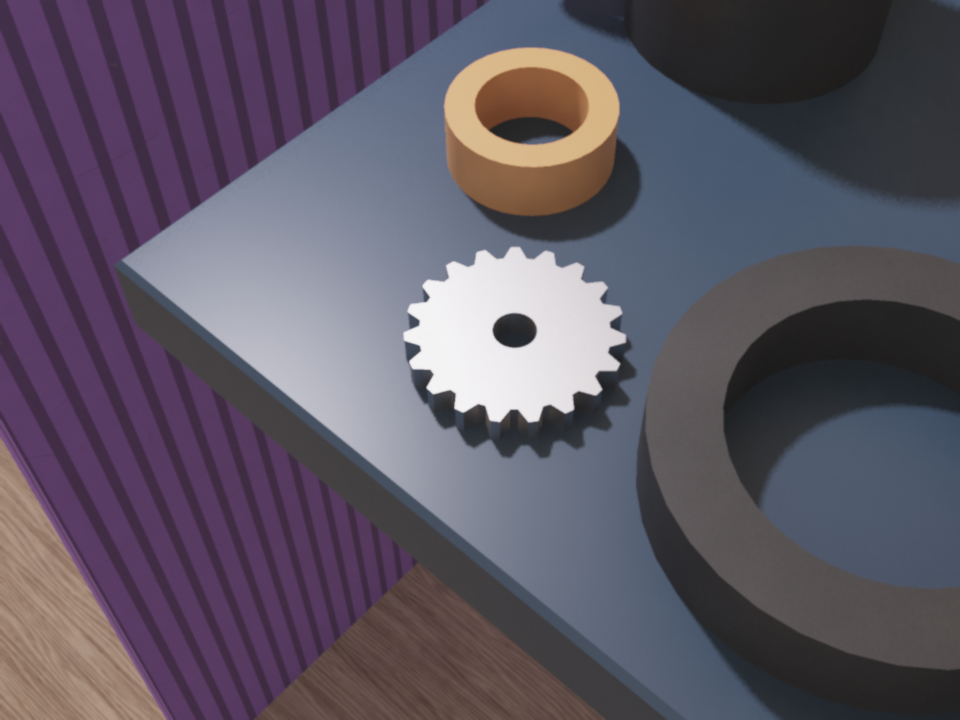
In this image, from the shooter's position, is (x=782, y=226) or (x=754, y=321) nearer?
(x=754, y=321)

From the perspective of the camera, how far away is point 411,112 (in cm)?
37.5

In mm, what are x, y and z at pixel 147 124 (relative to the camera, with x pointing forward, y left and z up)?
(558, 149, 105)

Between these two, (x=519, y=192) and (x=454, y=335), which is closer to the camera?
(x=454, y=335)

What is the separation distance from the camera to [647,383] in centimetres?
31.5

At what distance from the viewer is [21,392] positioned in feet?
1.942

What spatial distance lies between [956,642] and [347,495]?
151mm

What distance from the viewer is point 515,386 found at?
0.998ft

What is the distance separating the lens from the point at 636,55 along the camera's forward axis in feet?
1.277

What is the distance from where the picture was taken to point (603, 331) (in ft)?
1.030

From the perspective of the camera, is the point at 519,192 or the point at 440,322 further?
the point at 519,192

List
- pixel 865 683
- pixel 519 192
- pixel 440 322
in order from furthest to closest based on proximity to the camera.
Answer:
pixel 519 192 > pixel 440 322 > pixel 865 683

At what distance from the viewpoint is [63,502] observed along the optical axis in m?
0.664

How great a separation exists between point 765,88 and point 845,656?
18.6 cm

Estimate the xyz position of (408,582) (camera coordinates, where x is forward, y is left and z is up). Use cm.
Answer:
(108.7, 6.2, -19.4)

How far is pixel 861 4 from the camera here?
13.92 inches

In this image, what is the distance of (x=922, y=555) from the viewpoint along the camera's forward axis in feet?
0.935

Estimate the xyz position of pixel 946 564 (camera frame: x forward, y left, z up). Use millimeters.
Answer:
(283, -106, -46)

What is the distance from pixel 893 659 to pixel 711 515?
46mm

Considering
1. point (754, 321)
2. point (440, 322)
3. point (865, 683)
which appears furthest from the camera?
point (440, 322)

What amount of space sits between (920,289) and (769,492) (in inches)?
2.42

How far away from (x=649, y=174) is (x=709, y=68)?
4.0 cm
